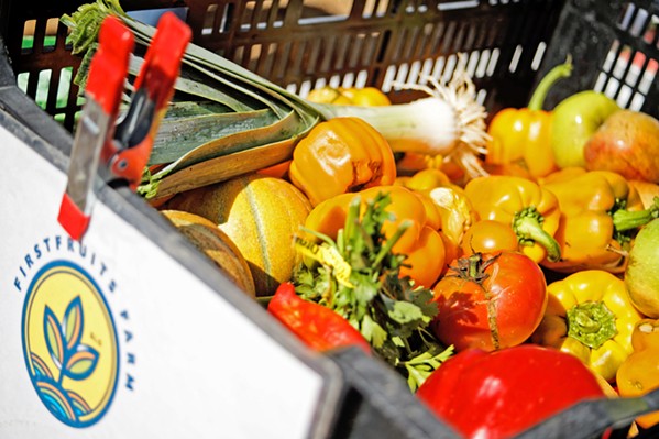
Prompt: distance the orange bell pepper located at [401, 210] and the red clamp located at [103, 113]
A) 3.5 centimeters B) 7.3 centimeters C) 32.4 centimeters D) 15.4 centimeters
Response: C)

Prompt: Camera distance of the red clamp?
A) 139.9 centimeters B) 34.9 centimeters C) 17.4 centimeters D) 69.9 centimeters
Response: D)

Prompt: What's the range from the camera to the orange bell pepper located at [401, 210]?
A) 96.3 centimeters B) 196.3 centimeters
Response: A)

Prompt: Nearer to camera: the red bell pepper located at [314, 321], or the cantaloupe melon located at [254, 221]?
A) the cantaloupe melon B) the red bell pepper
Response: B)

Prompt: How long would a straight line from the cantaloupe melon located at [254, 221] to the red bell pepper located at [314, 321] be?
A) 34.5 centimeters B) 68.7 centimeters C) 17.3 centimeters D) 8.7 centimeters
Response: C)

